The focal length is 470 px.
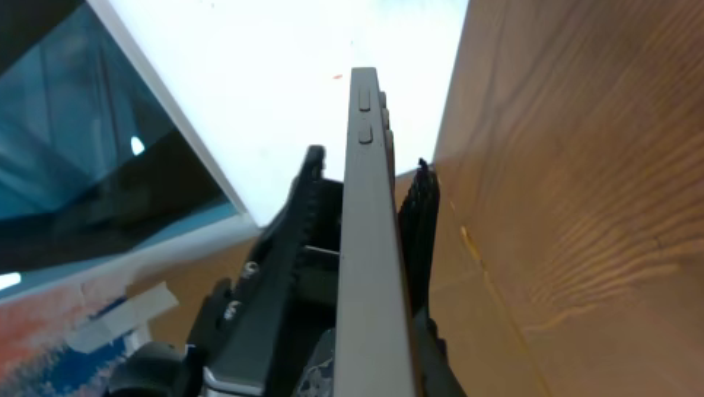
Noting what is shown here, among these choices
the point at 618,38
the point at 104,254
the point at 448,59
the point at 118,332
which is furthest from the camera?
the point at 104,254

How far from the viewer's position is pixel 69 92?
531mm

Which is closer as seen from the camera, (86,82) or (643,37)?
(643,37)

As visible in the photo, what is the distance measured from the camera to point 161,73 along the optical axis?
1.639ft

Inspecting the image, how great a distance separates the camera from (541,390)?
74.9cm

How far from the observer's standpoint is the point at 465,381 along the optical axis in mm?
762

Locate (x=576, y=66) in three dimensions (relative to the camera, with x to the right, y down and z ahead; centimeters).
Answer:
(19.5, -11.5, 40.4)

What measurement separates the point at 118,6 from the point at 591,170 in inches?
17.74

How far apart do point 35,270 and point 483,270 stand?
0.803m

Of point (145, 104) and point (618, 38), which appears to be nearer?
point (618, 38)

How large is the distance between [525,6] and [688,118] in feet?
0.642

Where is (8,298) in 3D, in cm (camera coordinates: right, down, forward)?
(-62.6, 18.2, 86.8)

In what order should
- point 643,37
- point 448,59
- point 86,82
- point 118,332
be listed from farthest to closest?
1. point 118,332
2. point 448,59
3. point 86,82
4. point 643,37

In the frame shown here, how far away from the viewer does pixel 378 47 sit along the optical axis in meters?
0.564

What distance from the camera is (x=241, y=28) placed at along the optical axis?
0.477 metres

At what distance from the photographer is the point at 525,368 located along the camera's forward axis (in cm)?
76.4

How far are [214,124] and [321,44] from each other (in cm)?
17.5

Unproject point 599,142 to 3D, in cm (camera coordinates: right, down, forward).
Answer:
(21.8, -4.9, 40.9)

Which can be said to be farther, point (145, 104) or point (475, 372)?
point (475, 372)

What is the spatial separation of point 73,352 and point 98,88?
51.1 cm

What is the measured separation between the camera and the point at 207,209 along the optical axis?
834 mm

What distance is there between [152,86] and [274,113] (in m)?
0.152

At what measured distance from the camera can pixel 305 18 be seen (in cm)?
48.9
